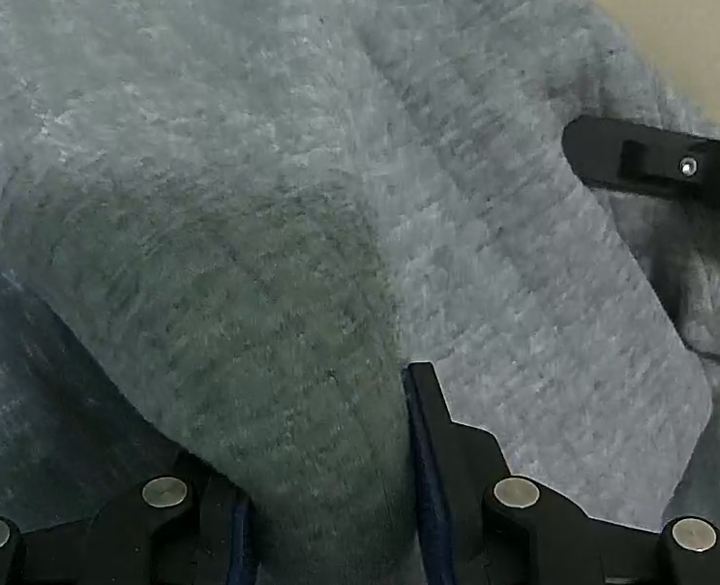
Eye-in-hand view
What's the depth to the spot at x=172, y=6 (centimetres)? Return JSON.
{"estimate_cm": 11.2}
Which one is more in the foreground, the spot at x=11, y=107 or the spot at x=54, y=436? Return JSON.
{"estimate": "spot at x=11, y=107"}
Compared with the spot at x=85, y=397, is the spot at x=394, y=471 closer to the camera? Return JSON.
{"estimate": true}
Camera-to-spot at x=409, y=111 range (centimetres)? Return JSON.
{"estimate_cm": 13.9}
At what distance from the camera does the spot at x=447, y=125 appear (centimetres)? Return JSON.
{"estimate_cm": 14.2}
